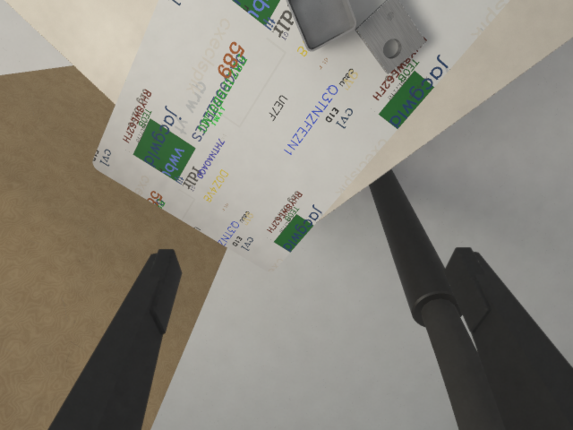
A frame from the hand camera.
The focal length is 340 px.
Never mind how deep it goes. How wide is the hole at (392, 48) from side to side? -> 2.2 cm
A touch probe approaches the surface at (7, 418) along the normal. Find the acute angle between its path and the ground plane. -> 0°
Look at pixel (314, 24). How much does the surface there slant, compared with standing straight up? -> 90°
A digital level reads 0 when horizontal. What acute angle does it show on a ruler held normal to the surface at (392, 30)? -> 90°
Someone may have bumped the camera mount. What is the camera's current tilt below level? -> 61°
